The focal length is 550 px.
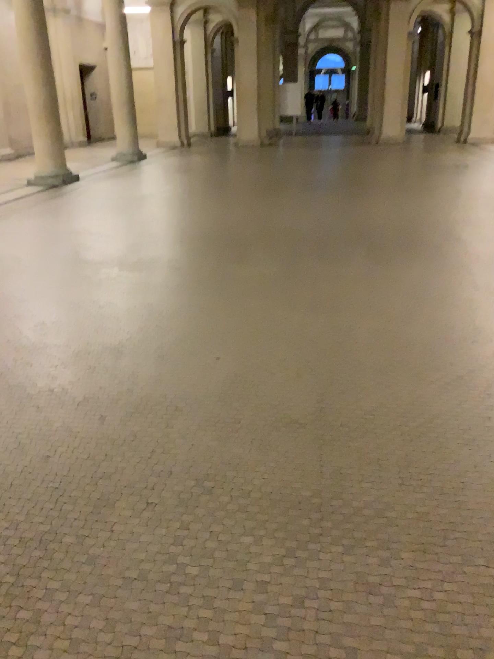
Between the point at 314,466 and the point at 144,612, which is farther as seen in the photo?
the point at 314,466

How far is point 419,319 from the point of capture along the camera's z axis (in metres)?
3.68

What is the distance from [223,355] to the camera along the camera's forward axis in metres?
3.25

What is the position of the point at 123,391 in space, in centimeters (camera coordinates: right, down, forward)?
(-64, 36, 287)

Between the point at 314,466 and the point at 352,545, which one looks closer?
the point at 352,545

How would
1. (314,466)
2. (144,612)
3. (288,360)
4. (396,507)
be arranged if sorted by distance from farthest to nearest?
1. (288,360)
2. (314,466)
3. (396,507)
4. (144,612)

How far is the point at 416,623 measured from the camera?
1.60 metres

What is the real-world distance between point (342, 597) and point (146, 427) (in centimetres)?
121

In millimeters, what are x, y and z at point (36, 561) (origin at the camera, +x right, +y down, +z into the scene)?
(-705, 802, 1833)

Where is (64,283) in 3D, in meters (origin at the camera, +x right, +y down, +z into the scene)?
(-1.49, -0.32, 4.49)

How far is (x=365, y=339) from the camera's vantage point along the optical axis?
3.40 meters

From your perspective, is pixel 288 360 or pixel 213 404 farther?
pixel 288 360

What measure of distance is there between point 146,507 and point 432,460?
1.18m

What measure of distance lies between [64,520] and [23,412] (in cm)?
86

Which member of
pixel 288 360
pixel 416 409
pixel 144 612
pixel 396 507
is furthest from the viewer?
pixel 288 360

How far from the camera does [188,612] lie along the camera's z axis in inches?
64.8

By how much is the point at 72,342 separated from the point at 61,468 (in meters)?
1.31

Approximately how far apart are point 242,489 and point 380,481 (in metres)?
0.56

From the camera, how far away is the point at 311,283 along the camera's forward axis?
4379 mm

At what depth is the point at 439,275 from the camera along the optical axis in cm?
447

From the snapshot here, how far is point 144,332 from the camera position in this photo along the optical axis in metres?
3.59

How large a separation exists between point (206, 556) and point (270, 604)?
284 millimetres

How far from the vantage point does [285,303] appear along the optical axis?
399 centimetres
